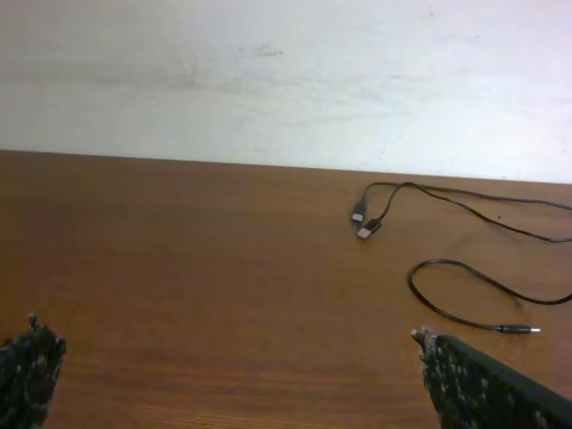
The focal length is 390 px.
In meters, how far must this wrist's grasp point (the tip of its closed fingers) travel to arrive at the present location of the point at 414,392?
0.233

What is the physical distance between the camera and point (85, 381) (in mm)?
263

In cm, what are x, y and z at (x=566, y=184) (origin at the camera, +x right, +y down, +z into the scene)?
(42.6, -4.6, 62.7)

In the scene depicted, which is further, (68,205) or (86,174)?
(86,174)

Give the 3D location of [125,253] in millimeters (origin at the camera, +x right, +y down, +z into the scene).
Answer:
(-169, 41, 394)

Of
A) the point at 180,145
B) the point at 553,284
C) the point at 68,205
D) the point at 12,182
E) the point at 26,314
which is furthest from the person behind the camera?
the point at 180,145

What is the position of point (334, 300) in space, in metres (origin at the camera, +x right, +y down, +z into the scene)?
(0.043, 0.079, 0.358)

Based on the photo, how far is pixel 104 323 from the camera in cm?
31.0

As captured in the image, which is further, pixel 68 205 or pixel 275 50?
pixel 275 50

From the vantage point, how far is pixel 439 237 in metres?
0.466

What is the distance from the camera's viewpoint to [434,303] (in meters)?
0.367

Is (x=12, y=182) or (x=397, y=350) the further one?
(x=12, y=182)

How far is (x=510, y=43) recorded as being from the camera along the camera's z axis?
53.5 centimetres

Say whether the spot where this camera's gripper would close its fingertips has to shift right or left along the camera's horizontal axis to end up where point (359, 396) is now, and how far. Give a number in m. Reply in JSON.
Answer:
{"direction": "right", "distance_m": 0.061}

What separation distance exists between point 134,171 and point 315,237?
0.307 meters

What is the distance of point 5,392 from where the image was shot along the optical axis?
69 millimetres

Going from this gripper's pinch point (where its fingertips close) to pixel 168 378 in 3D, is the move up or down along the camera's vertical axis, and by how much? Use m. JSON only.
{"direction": "down", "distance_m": 0.085}

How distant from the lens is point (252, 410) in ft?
0.847

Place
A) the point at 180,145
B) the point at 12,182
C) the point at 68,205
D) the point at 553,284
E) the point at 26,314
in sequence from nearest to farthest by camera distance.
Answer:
the point at 26,314 < the point at 553,284 < the point at 68,205 < the point at 12,182 < the point at 180,145

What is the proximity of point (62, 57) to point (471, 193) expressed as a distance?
0.631 meters

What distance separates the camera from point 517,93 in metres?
0.567

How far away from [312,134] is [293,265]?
0.270 m

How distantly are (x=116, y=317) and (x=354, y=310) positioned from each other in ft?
0.680

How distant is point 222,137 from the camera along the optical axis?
1.990ft

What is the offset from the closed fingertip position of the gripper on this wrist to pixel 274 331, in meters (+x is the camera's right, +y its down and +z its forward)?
(0.000, 0.063, 0.226)

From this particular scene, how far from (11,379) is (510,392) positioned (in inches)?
3.72

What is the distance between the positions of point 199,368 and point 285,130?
0.405m
